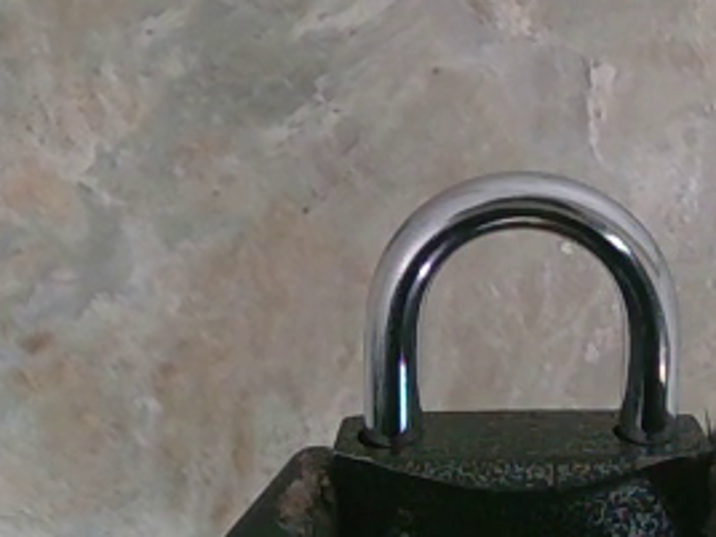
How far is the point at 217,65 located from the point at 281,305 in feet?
0.176

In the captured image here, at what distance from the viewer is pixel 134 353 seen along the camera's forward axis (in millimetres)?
225

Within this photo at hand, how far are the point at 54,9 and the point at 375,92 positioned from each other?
69 mm

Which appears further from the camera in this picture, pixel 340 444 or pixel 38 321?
pixel 38 321

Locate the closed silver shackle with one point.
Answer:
[519,223]

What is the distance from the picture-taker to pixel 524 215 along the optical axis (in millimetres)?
92

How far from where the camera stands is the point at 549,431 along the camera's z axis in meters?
0.099

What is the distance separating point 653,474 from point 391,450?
0.076ft

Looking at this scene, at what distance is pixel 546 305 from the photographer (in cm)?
26.3

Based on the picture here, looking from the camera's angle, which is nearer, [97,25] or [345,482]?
[345,482]

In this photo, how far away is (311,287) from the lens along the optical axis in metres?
0.237

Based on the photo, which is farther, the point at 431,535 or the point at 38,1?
the point at 38,1

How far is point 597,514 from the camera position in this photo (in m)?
0.091

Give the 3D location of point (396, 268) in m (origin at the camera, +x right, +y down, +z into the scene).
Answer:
(0.004, 0.000, 0.094)

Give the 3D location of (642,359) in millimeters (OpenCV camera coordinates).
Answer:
(26, 8, 94)

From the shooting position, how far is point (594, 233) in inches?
3.63

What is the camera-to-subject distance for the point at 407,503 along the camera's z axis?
9.2 centimetres
